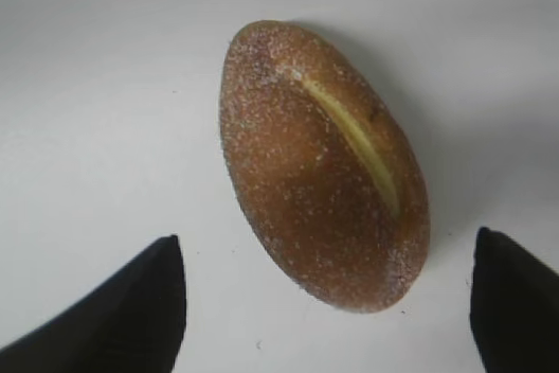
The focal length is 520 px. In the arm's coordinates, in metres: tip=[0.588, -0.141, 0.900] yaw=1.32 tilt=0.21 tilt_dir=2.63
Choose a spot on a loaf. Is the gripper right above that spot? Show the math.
Loaf: pixel (323, 164)
Going straight down, the gripper lands at: (317, 210)
Error right in the image ≈ 0.002 m
Error up in the image ≈ 0.014 m
Image right, in the arm's axes = (cos(yaw), sin(yaw)) = (cos(1.32), sin(1.32)) = (0.248, 0.969)
Image up, in the arm's axes = (-sin(yaw), cos(yaw)) = (-0.969, 0.248)
Move = error right × image right + error up × image up = 0.002 × (0.248, 0.969) + 0.014 × (-0.969, 0.248) = (-0.013, 0.005) m
Goal = tip + move = (0.588, -0.141) + (-0.013, 0.005) = (0.575, -0.136) m
Distance to move = √((-0.013)² + 0.005²) = 0.014 m
Lined up (within 0.02 m)? 0.014 < 0.02, so yes
